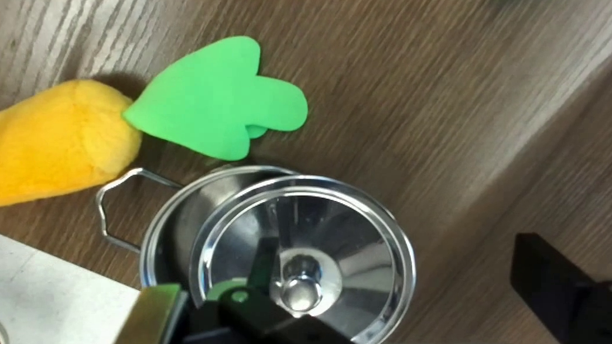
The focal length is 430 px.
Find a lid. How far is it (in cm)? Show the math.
Location: (354, 238)
Edge pixels: (208, 220), (414, 283)
Span in the image = √((414 - 208)² + (283 - 220)²) = 215 px
True span ≈ 9.2 cm
Distance from the camera = focal length · true span / span in the image = 430 · 9.2 / 215 = 18.4 cm
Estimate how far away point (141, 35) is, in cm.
17.4
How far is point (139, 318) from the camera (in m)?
0.102
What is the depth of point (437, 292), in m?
0.244
